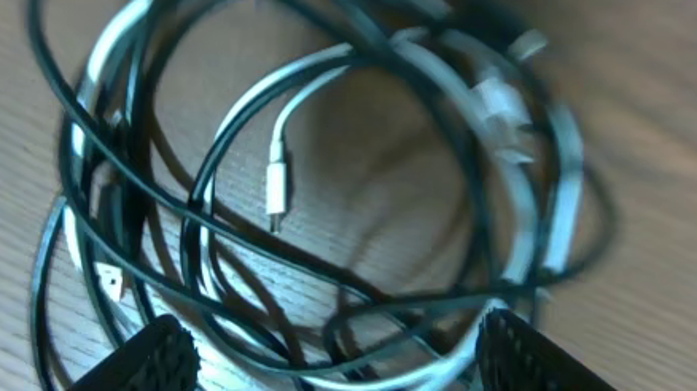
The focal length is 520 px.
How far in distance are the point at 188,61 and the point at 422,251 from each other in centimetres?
10.6

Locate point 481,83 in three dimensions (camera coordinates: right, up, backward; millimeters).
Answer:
(46, 39, -178)

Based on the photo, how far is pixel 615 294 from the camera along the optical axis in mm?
192

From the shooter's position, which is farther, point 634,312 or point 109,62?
point 634,312

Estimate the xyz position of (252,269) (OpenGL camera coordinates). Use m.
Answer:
(-0.034, -0.026, -0.185)

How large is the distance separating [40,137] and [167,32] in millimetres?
58

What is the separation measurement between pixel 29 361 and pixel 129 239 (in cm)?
6.0

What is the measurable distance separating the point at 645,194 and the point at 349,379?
12.6 centimetres

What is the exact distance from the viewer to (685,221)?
18.9 cm

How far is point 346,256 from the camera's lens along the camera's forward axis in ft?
0.611

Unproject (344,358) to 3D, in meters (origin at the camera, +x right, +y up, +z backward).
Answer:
(-0.002, -0.059, -0.192)

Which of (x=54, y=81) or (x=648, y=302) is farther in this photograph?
(x=648, y=302)

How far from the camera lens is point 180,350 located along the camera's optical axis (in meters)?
0.094

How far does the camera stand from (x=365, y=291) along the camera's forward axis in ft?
0.617

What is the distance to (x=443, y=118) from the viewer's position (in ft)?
0.590

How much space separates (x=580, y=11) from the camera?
0.580 ft

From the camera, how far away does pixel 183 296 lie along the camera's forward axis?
0.596 feet

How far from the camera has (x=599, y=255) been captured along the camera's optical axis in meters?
0.189

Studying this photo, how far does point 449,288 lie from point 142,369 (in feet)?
0.433

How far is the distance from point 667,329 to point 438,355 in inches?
3.34
